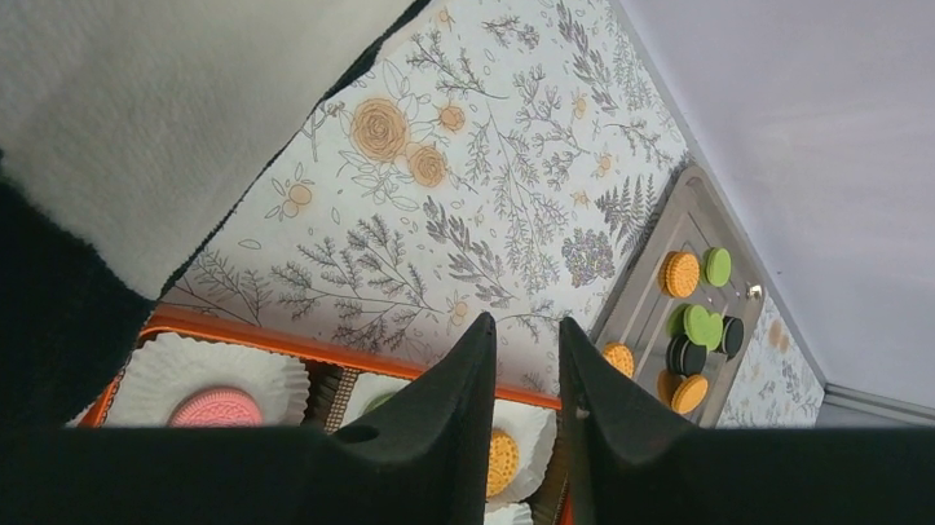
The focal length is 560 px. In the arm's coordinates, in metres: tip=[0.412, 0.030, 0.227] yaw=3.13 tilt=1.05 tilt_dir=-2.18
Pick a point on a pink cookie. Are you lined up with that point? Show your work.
Pink cookie: at (220, 407)
Going straight down, the gripper lands at: (256, 266)
Error right in the picture ≈ -0.024 m
Error up in the picture ≈ -0.072 m
Picture right, in the arm's axes = (cos(yaw), sin(yaw)) = (cos(3.13), sin(3.13)) = (-1.000, 0.012)
Picture up, in the arm's axes = (-sin(yaw), cos(yaw)) = (-0.012, -1.000)
Move = error right × picture right + error up × picture up = -0.024 × (-1.000, 0.012) + (-0.072) × (-0.012, -1.000) = (0.025, 0.072) m
New position = tip + move = (0.412, 0.030) + (0.025, 0.072) = (0.437, 0.102) m
Distance to move = √(0.025² + 0.072²) = 0.076 m
Lined up (within 0.02 m)? 0.076 ≥ 0.02, so no
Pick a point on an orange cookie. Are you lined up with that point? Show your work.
Orange cookie: at (505, 450)
Going straight down, the gripper lands at: (256, 266)
Error right in the picture ≈ 0.166 m
Error up in the picture ≈ -0.150 m
Picture right, in the arm's axes = (cos(yaw), sin(yaw)) = (cos(3.13), sin(3.13)) = (-1.000, 0.012)
Picture up, in the arm's axes = (-sin(yaw), cos(yaw)) = (-0.012, -1.000)
Move = error right × picture right + error up × picture up = 0.166 × (-1.000, 0.012) + (-0.150) × (-0.012, -1.000) = (-0.164, 0.152) m
New position = tip + move = (0.412, 0.030) + (-0.164, 0.152) = (0.248, 0.182) m
Distance to move = √((-0.164)² + 0.152²) = 0.224 m
Lined up (within 0.02 m)? 0.224 ≥ 0.02, so no
